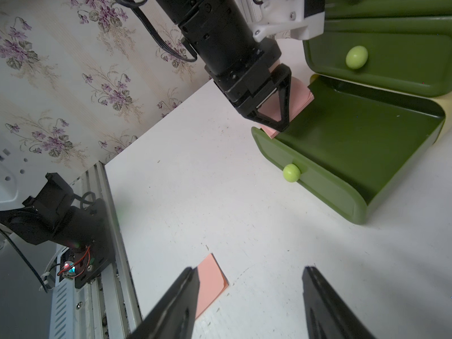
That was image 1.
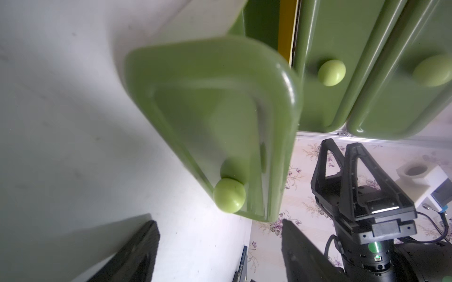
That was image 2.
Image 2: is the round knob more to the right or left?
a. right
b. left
a

